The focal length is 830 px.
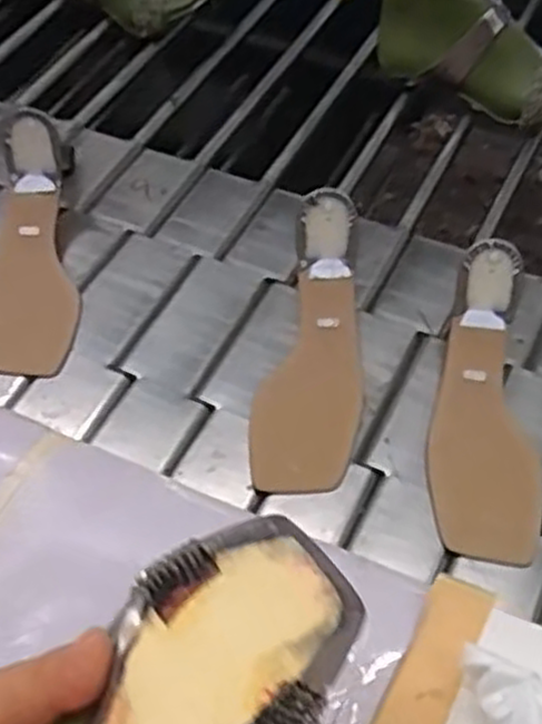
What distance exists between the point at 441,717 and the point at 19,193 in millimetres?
510

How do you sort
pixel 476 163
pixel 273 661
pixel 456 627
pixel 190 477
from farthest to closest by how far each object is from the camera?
pixel 476 163 → pixel 190 477 → pixel 456 627 → pixel 273 661

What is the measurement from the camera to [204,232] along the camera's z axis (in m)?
0.689

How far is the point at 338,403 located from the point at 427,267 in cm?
16.3

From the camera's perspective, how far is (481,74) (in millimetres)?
753

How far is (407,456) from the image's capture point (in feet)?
1.826

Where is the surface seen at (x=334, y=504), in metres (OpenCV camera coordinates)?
(0.042, 0.094, 0.539)

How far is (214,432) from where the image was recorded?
0.571 m

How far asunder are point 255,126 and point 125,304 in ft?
1.723

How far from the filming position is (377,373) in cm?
60.4

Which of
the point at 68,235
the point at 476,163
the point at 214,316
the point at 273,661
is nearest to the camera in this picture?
the point at 273,661

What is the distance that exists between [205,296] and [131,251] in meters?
0.078

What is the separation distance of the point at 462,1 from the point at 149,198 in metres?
0.323

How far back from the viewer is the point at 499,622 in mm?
429

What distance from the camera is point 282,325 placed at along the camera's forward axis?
2.029 ft

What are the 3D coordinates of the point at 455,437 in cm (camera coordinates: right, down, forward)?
(12.9, 5.3, 56.7)

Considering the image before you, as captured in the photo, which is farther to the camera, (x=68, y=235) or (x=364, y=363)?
(x=68, y=235)

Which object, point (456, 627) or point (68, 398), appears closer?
point (456, 627)

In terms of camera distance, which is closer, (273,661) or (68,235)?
(273,661)

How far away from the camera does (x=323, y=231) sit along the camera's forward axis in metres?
0.604

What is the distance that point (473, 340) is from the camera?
578 millimetres

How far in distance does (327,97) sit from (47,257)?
30.9 cm

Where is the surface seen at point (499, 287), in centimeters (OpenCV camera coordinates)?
(16.0, -5.1, 57.5)
